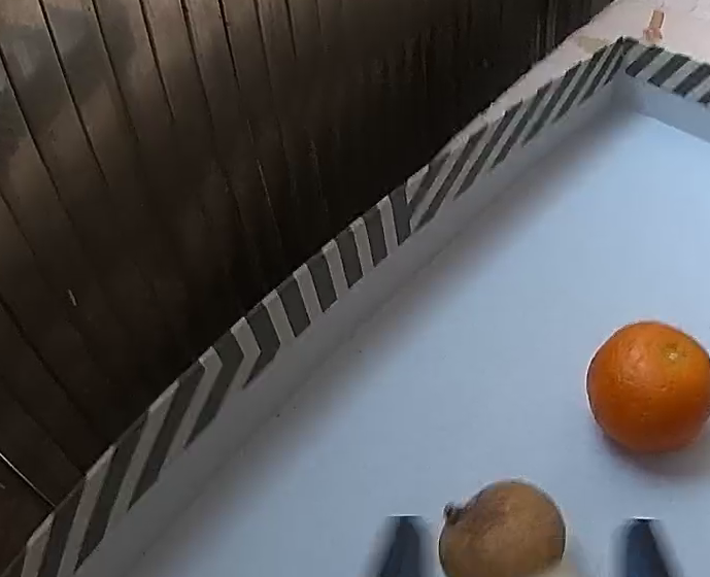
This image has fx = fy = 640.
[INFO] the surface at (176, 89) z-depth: 10.6 inches
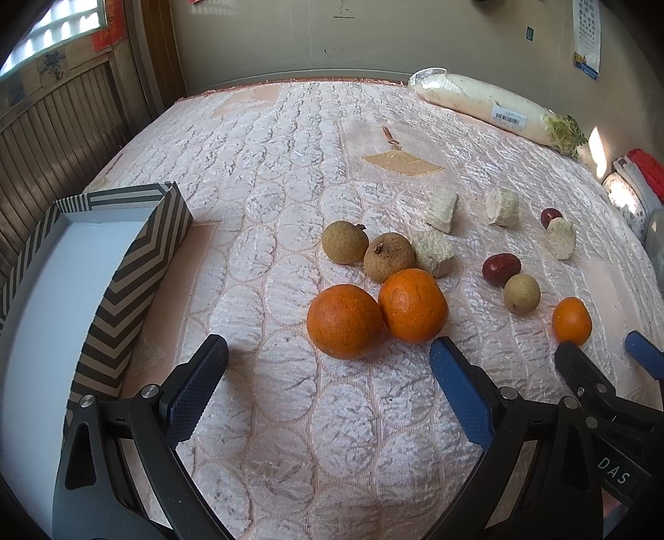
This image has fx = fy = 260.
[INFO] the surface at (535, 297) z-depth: 4.3 inches
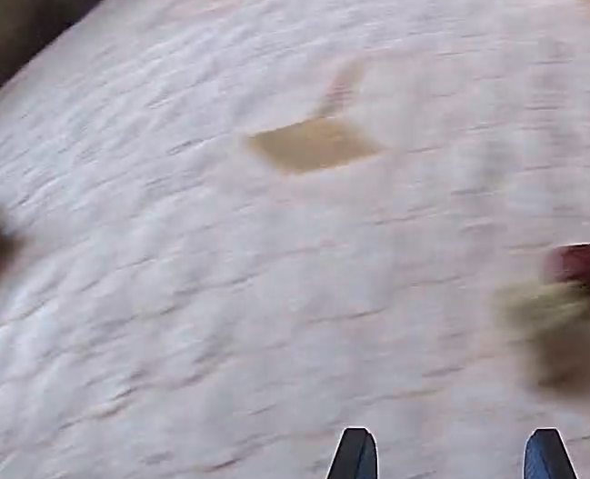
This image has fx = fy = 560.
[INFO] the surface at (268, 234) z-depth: 9.7 inches
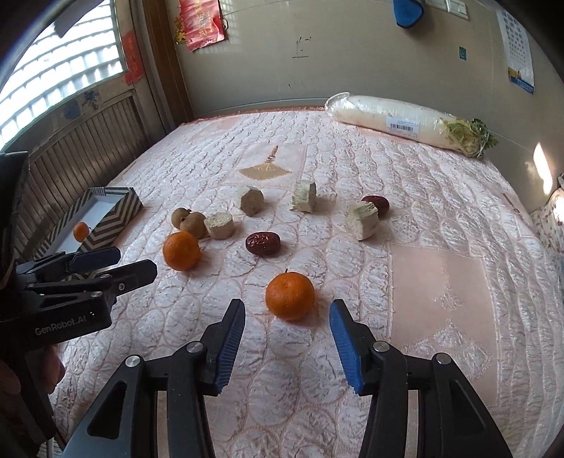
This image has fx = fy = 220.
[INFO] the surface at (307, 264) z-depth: 6.8 inches
